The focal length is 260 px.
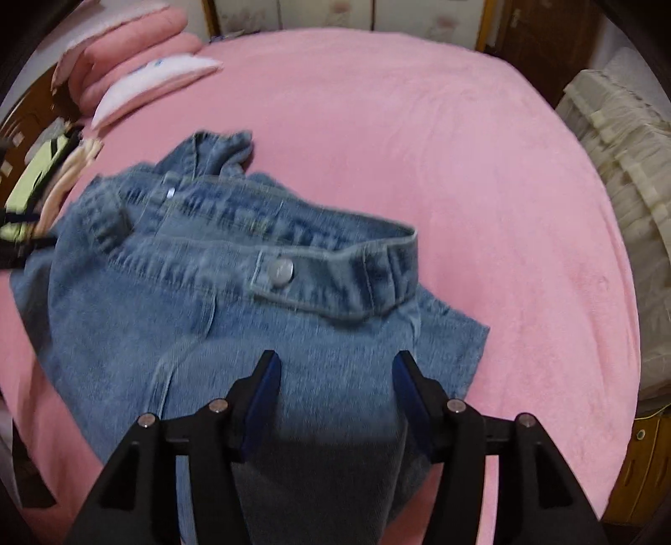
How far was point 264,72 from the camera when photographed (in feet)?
1.361

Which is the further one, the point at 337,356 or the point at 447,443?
the point at 337,356

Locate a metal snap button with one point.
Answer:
(279,270)

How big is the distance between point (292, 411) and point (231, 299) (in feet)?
0.252

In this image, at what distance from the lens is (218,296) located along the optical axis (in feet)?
0.492

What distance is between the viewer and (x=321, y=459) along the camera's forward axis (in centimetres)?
10.3

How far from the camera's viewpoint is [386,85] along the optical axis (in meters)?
0.347

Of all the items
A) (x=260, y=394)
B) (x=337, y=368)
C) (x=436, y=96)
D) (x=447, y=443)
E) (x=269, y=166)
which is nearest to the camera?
(x=447, y=443)

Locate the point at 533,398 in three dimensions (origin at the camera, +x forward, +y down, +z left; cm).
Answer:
(13.6, 8.0, -14.3)

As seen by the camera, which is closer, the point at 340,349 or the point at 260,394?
the point at 260,394

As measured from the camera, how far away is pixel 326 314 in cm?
14.8

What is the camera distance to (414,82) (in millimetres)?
362

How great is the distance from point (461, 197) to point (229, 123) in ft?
1.084

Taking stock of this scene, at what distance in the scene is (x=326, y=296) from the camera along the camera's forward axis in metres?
0.147

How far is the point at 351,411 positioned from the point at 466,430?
6.4cm

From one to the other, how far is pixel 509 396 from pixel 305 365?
0.458 ft

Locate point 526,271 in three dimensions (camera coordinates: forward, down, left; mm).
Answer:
(180, -15, -163)

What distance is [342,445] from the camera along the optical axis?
10.6 cm
